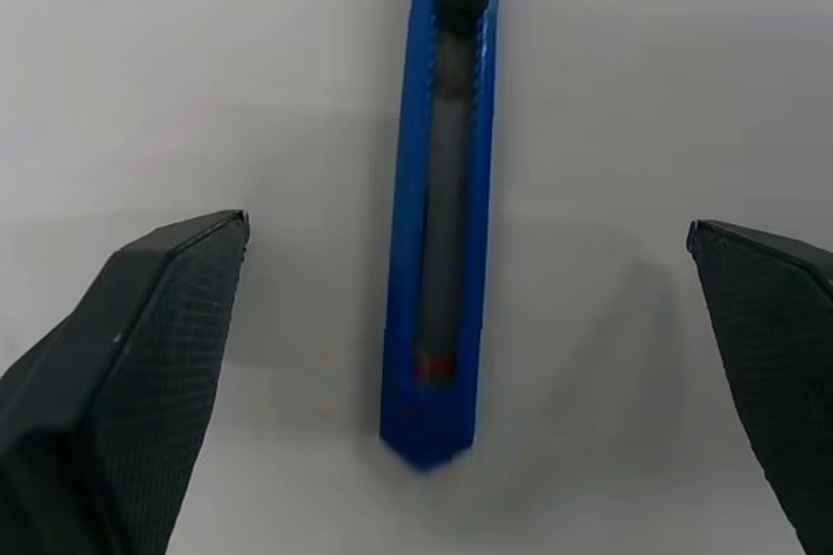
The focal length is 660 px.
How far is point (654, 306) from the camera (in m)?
0.111
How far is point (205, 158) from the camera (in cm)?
11.5
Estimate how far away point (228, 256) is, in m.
0.091
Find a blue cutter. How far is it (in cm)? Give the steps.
Location: (448, 88)
Opposite edges: (399, 129), (491, 136)
Size in pixels = √((491 − 399)² + (136 − 129)²) = 92 px
Physical size ≈ 1.5 cm
Distance from the camera = focal length × physical size ÷ size in pixels = 660 × 1.5 ÷ 92 = 10.8 cm
